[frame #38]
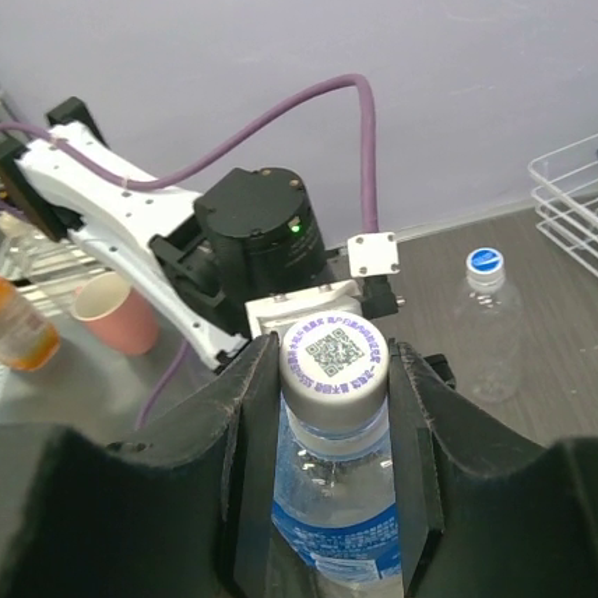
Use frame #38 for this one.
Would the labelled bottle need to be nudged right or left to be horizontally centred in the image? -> left
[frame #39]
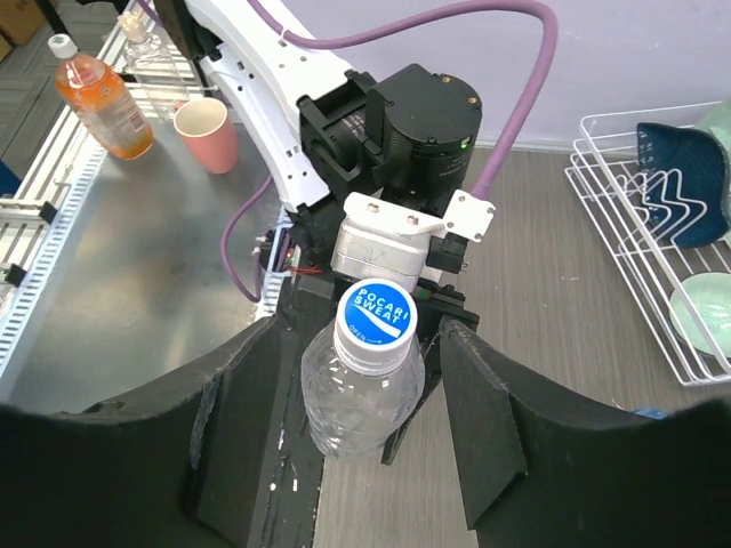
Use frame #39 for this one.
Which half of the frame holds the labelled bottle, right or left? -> left
